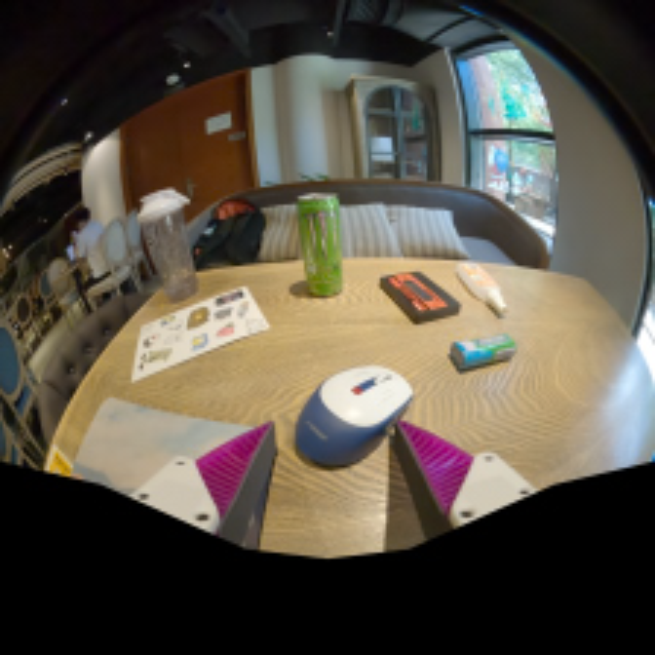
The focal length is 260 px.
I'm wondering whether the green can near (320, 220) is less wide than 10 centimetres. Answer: yes
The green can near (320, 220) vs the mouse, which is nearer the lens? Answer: mouse
